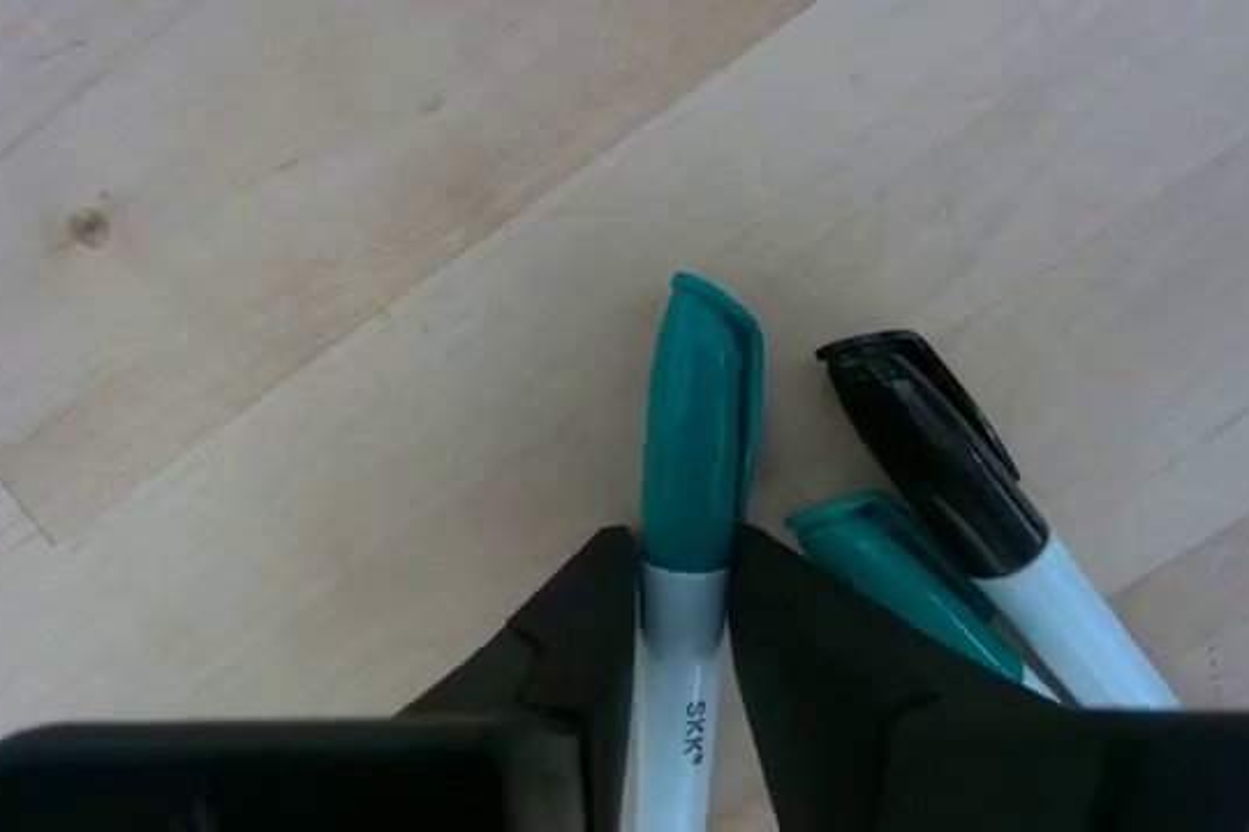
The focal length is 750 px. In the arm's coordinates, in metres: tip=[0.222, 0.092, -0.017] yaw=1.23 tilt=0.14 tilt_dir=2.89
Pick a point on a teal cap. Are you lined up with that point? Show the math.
Teal cap: pixel (704, 407)
Where the gripper would land: (669, 554)
Error right in the image ≈ 0.003 m
Error up in the image ≈ 0.023 m
Image right, in the arm's axes = (cos(yaw), sin(yaw)) = (cos(1.23), sin(1.23)) = (0.334, 0.942)
Image up, in the arm's axes = (-sin(yaw), cos(yaw)) = (-0.942, 0.334)
Move = error right × image right + error up × image up = 0.003 × (0.334, 0.942) + 0.023 × (-0.942, 0.334) = (-0.021, 0.011) m
Target = tip + move = (0.222, 0.092) + (-0.021, 0.011) = (0.201, 0.103) m
Length of the move = √((-0.021)² + 0.011²) = 0.024 m
Lined up (within 0.02 m)? 0.024 ≥ 0.02, so no
